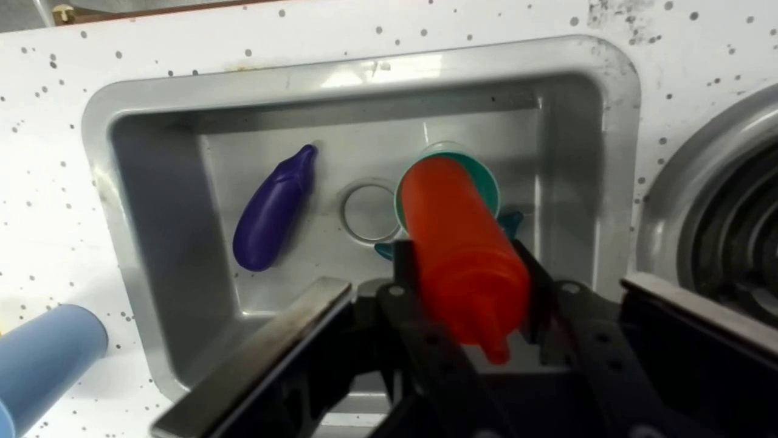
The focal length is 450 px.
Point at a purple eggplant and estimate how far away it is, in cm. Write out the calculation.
Position in the image: (273, 210)
Endpoints: (243, 267), (309, 144)
Apparent size = sqrt((309 - 243)**2 + (267 - 144)**2) = 140 px
Physical size ~ 8.8 cm
Distance = focal length * physical size / apparent size = 450 * 8.8 / 140 = 28.3 cm
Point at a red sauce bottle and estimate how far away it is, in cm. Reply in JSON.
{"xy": [464, 237], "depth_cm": 14.4}
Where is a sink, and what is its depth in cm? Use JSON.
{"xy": [364, 75], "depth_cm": 19.1}
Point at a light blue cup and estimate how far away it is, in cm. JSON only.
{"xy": [48, 365], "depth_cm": 22.3}
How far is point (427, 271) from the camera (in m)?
0.14
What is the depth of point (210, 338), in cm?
29.5
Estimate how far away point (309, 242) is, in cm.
30.2
